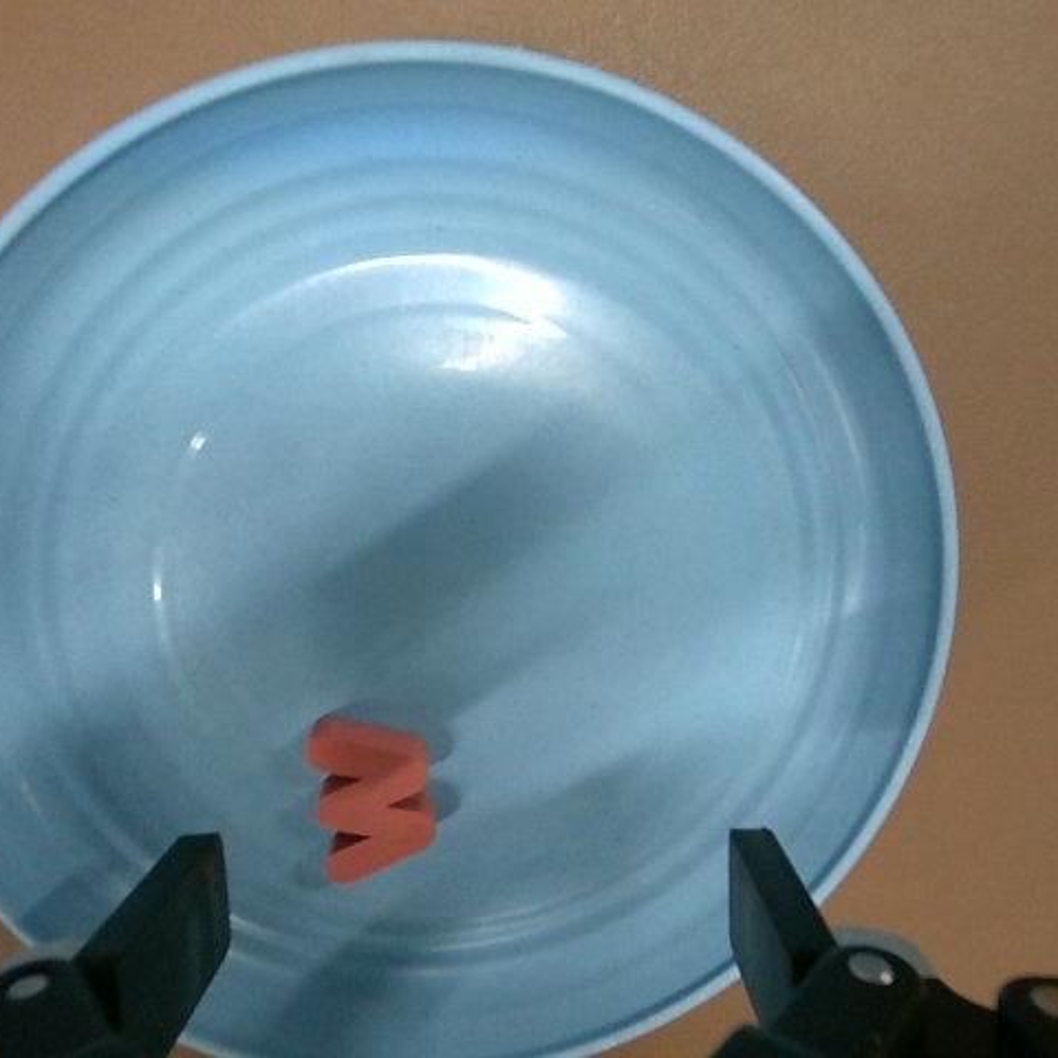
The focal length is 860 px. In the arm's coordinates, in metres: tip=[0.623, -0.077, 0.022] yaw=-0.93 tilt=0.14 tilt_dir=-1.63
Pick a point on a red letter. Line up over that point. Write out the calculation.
Red letter: pixel (373, 799)
Where the gripper would land: (474, 786)
Error right in the picture ≈ -0.021 m
Error up in the picture ≈ 0.001 m
Picture right, in the arm's axes = (cos(yaw), sin(yaw)) = (cos(-0.93), sin(-0.93)) = (0.598, -0.802)
Picture up, in the arm's axes = (-sin(yaw), cos(yaw)) = (0.802, 0.598)
Move = error right × picture right + error up × picture up = -0.021 × (0.598, -0.802) + 0.001 × (0.802, 0.598) = (-0.012, 0.017) m
New position = tip + move = (0.623, -0.077) + (-0.012, 0.017) = (0.611, -0.060) m
Distance to move = √((-0.012)² + 0.017²) = 0.021 m
Lined up before moving (within 0.02 m)? 0.021 ≥ 0.02, so no
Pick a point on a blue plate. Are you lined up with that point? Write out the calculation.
Blue plate: pixel (488, 395)
Where the gripper would land: (474, 786)
Error right in the picture ≈ 0.005 m
Error up in the picture ≈ 0.084 m
Picture right, in the arm's axes = (cos(yaw), sin(yaw)) = (cos(-0.93), sin(-0.93)) = (0.598, -0.802)
Picture up, in the arm's axes = (-sin(yaw), cos(yaw)) = (0.802, 0.598)
Move = error right × picture right + error up × picture up = 0.005 × (0.598, -0.802) + 0.084 × (0.802, 0.598) = (0.070, 0.046) m
New position = tip + move = (0.623, -0.077) + (0.070, 0.046) = (0.693, -0.031) m
Distance to move = √(0.070² + 0.046²) = 0.084 m
Lined up (within 0.02 m)? 0.084 ≥ 0.02, so no
